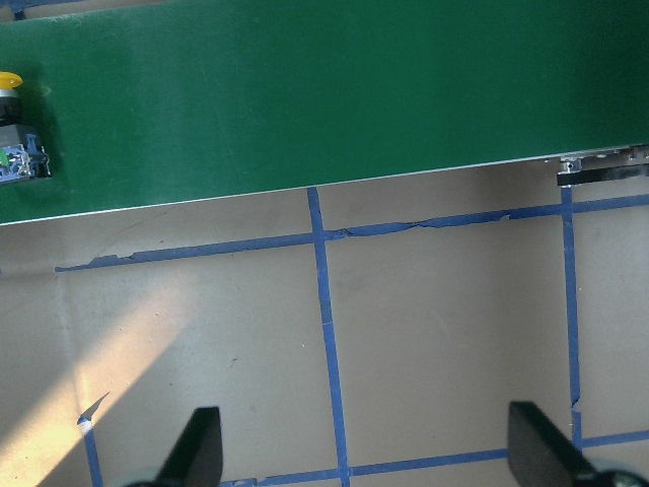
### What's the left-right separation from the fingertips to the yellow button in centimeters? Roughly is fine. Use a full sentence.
The side-to-side move that centers the gripper on the yellow button is 25 cm left.

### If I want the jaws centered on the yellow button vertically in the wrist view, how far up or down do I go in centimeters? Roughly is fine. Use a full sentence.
The TCP, moving up or down in the tool frame to center on the yellow button, needs to go 16 cm up.

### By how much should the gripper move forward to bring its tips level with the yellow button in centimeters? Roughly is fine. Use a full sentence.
Only counting the approach direction, the yellow button is forward of the fingertip plane by 21 cm.

